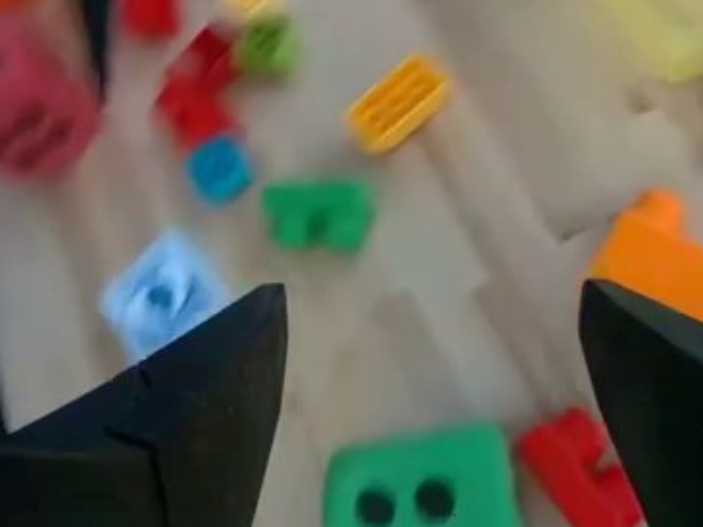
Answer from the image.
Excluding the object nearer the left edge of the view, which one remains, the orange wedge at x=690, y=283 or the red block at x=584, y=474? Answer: The orange wedge
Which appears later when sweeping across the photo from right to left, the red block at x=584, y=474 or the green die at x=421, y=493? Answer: The green die
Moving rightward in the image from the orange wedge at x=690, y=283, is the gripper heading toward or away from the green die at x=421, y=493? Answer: Away from
